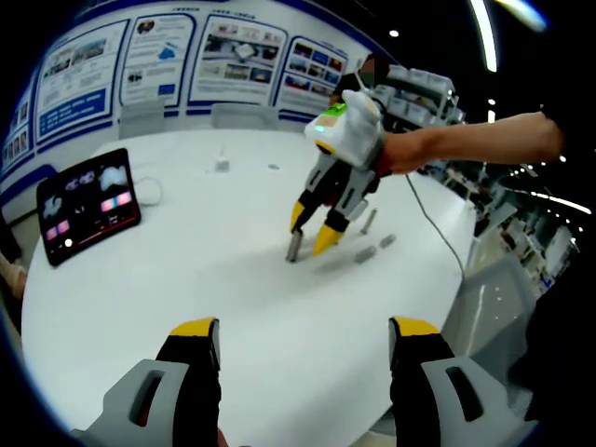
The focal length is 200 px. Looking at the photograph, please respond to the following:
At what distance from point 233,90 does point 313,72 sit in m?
1.057

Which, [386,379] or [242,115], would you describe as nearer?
[386,379]

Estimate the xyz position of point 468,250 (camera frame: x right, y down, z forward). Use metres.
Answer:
(0.587, 0.080, 0.503)

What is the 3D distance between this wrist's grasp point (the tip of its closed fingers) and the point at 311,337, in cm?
11.1

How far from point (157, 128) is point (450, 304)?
2.079 metres

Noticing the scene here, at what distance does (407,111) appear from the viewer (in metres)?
1.999

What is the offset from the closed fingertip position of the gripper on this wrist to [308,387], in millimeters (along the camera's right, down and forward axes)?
(4, 104, 37)

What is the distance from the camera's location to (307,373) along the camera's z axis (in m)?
0.166

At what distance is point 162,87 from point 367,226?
2.105 meters

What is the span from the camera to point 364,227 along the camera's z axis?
0.402 metres

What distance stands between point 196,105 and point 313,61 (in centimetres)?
150.2

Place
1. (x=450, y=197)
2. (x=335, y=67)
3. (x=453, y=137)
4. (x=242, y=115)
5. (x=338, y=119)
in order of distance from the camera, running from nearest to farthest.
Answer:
(x=338, y=119), (x=453, y=137), (x=242, y=115), (x=450, y=197), (x=335, y=67)

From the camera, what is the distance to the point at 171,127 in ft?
4.894

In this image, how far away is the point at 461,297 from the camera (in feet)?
1.085

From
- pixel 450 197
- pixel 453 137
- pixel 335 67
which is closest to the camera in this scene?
pixel 453 137

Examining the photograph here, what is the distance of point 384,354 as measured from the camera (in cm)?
19.7

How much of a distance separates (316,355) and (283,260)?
0.148 meters

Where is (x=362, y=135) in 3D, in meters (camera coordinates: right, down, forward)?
(0.060, -0.090, 0.171)

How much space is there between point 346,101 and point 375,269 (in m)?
0.271

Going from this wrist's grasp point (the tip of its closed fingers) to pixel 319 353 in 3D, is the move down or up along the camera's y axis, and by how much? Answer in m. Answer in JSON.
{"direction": "down", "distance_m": 0.082}

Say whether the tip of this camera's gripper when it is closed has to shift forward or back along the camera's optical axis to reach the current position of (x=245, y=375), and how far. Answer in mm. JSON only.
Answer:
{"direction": "forward", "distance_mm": 34}

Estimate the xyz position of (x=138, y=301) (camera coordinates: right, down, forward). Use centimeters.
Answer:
(-19.8, 8.9, 16.7)

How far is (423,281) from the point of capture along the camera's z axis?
325 mm

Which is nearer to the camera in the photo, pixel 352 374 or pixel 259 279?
pixel 352 374

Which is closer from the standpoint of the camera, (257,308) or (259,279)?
(257,308)

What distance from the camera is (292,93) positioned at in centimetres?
201.5

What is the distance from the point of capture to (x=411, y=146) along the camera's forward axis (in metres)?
0.206
